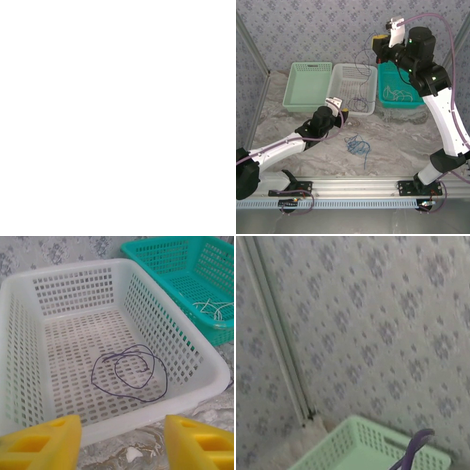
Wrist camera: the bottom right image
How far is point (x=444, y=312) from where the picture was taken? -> 559 millimeters
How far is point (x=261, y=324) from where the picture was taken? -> 865 millimeters
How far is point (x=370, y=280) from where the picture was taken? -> 632 millimeters
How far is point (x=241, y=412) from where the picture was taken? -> 881 millimeters
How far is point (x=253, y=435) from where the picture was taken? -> 922 millimeters
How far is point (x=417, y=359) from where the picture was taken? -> 648 millimeters
